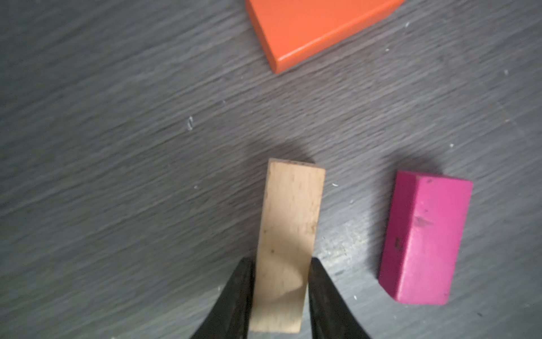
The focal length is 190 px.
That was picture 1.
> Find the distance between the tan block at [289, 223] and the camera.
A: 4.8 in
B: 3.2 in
B
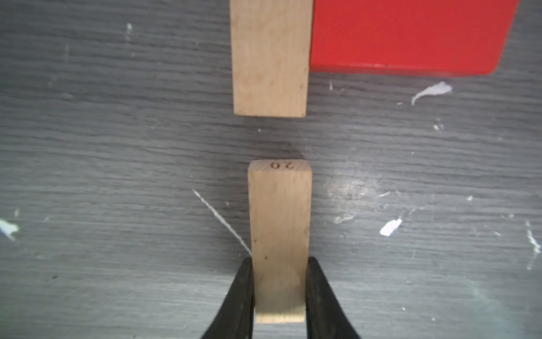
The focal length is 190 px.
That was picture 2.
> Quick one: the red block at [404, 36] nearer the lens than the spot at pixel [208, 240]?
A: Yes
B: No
A
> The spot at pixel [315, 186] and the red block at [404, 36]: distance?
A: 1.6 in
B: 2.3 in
B
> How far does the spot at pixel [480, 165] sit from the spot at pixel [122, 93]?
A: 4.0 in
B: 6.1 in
B
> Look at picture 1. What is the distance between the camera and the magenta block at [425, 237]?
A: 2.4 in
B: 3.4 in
B
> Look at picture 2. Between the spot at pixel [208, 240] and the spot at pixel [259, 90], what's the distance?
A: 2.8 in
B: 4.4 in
A
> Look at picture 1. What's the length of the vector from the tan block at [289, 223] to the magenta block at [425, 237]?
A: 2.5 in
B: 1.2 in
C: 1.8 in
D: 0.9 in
A
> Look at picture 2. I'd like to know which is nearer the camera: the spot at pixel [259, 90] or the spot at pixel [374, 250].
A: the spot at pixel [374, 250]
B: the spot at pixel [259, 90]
B
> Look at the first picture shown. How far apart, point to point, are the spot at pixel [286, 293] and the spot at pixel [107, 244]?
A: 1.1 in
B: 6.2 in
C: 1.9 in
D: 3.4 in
D
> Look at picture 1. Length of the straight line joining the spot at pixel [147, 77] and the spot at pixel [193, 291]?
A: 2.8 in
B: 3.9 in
B
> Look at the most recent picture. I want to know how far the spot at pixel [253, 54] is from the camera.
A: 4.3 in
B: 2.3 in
B
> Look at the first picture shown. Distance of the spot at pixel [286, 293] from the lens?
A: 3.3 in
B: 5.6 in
A
